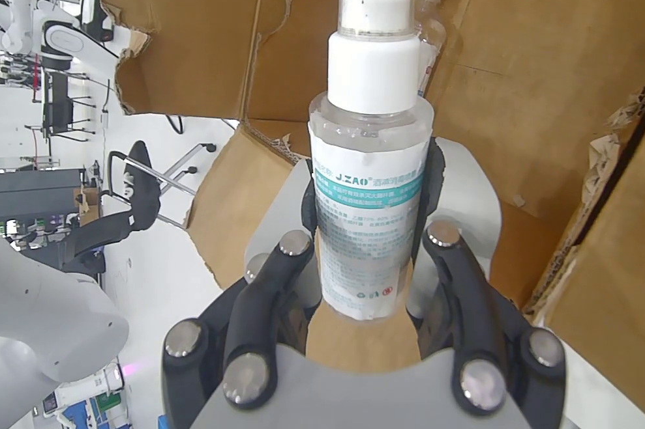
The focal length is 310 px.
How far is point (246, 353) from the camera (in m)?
0.062
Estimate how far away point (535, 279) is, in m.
0.180
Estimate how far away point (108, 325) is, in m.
0.366
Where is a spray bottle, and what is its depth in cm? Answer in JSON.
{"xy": [370, 127], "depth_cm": 8.4}
